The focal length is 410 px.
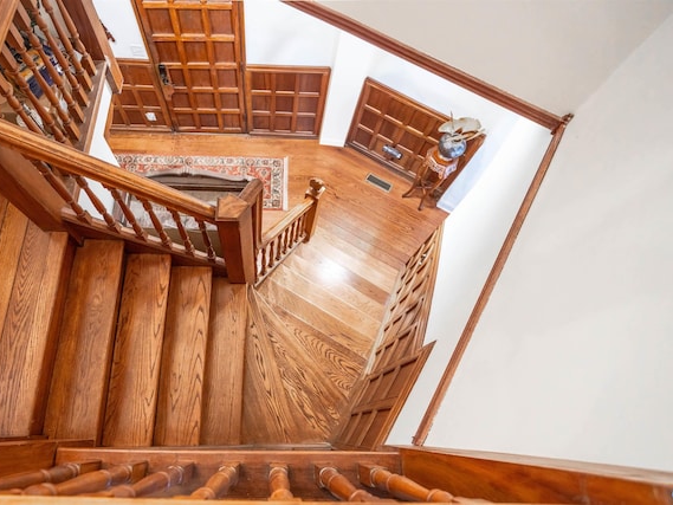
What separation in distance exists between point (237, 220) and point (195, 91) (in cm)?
350

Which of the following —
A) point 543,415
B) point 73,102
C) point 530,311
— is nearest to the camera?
point 543,415

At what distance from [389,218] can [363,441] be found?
2.52m

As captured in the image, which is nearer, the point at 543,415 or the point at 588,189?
the point at 543,415

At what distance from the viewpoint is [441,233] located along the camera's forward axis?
121 inches

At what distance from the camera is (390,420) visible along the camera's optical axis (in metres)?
1.69

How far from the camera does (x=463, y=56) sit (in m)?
1.59

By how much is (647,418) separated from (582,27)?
3.99 feet

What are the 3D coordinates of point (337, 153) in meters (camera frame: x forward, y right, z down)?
(4.56, 0.01, -1.09)

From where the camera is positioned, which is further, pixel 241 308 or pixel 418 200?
pixel 418 200

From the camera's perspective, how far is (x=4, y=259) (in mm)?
1634

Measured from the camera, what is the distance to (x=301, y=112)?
15.0ft

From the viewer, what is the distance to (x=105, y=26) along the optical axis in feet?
12.8

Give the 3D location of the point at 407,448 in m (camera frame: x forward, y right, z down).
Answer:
(1.08, 0.19, 0.51)

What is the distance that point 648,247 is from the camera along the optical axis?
80 cm

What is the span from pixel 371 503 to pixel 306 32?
14.0 ft

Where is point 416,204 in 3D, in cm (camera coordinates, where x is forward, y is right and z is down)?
(425, 83, -50)

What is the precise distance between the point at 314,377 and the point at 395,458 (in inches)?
61.6

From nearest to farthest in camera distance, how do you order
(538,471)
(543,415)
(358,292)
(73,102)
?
(538,471), (543,415), (73,102), (358,292)

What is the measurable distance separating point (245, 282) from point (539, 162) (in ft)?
5.00

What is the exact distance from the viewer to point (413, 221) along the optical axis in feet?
13.4

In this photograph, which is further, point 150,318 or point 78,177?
point 150,318

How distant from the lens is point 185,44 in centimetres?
403
